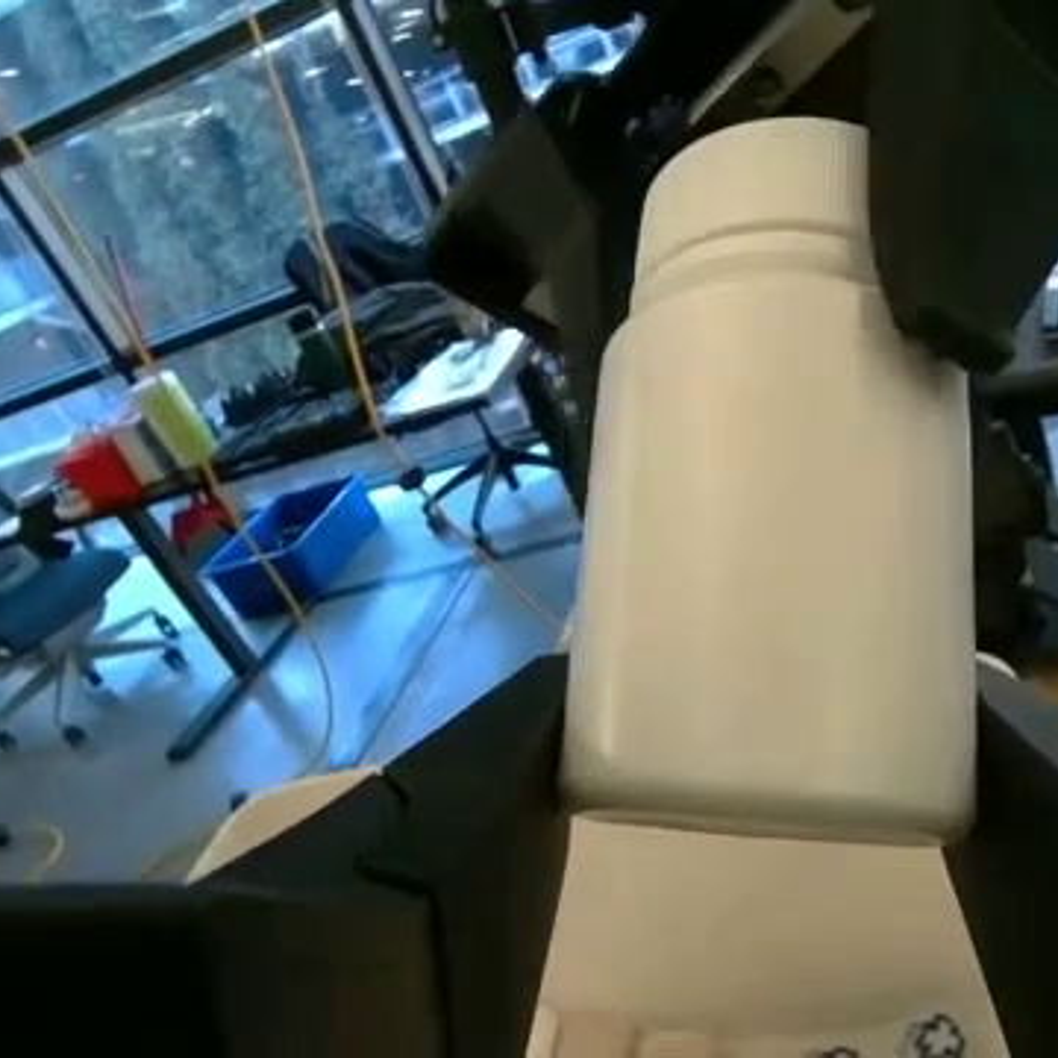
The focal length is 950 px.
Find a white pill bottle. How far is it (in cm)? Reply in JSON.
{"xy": [771, 695], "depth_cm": 8.4}
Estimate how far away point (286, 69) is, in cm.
318.4
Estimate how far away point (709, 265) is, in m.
0.100
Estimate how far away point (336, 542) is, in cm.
339.2
